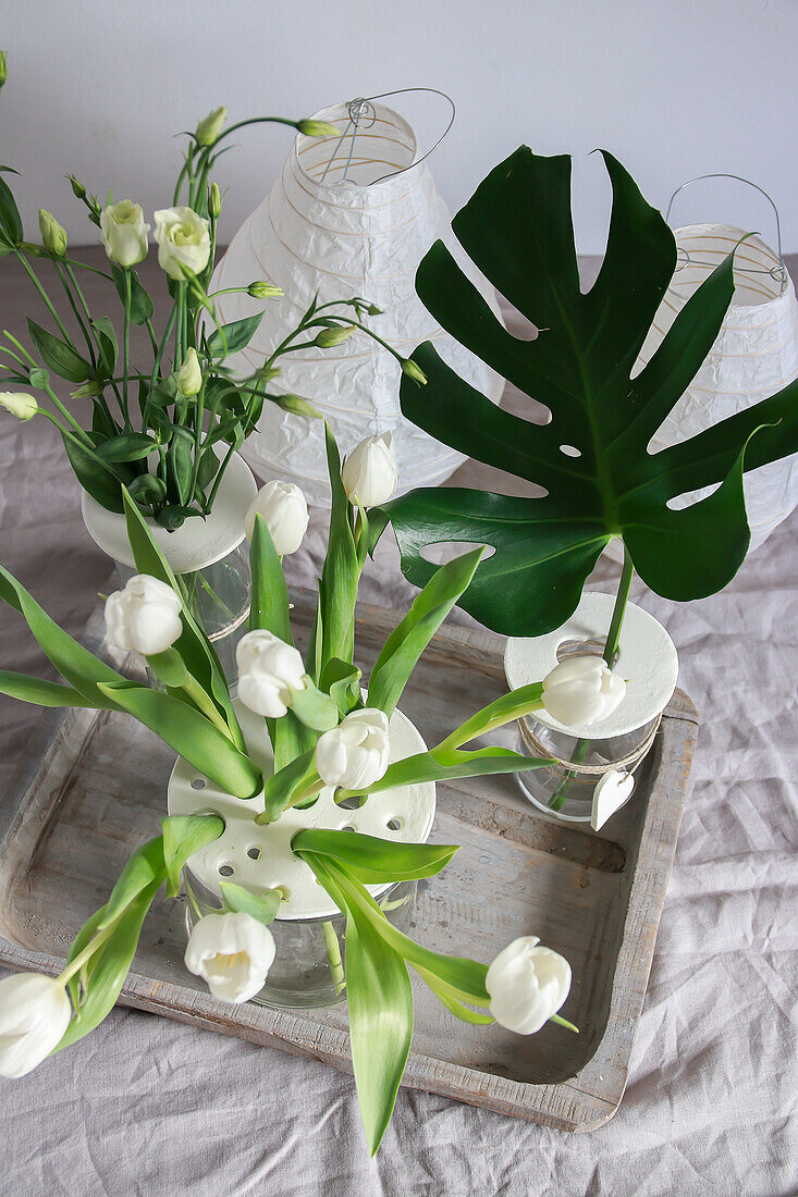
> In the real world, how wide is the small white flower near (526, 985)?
approx. 38 mm
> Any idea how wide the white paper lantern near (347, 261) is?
approx. 200 mm
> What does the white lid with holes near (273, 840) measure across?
approx. 150 mm
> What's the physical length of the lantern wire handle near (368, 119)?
approx. 111 mm
